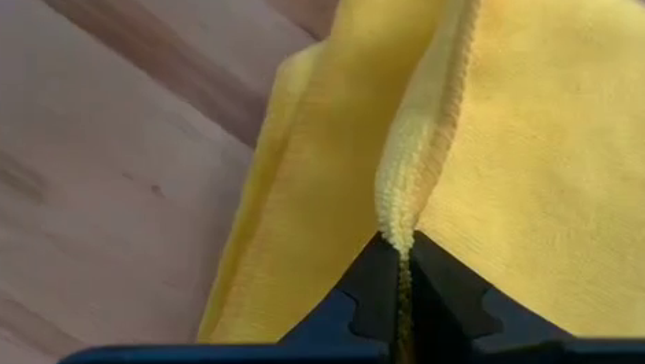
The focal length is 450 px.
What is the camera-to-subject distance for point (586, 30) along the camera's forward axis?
139 mm

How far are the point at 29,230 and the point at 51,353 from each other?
43 millimetres

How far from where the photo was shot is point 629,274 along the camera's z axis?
0.145m

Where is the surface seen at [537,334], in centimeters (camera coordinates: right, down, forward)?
(2.9, 2.1, 5.9)

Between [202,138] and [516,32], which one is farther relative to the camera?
[202,138]

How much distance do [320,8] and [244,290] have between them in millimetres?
101

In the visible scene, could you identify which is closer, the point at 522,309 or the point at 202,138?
the point at 522,309

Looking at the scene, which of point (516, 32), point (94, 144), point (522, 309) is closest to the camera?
point (522, 309)

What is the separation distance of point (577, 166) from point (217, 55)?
0.129m

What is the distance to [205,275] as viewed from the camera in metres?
0.160

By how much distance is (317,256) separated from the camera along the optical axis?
0.477 feet

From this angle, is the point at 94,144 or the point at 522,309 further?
the point at 94,144

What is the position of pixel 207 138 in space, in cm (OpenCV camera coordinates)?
(-4.0, -1.5, 15.9)

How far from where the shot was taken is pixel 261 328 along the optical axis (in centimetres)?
14.7

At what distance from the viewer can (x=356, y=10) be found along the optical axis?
14.7 cm

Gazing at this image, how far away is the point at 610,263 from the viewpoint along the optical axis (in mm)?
144

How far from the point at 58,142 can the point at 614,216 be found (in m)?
0.191

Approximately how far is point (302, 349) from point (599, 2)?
0.157 metres

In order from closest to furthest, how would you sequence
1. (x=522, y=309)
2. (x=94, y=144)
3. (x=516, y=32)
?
(x=522, y=309) → (x=516, y=32) → (x=94, y=144)

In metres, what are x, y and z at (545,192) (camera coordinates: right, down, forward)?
(0.073, 0.004, 0.142)

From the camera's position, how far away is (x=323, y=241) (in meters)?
0.145

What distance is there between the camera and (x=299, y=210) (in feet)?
0.485
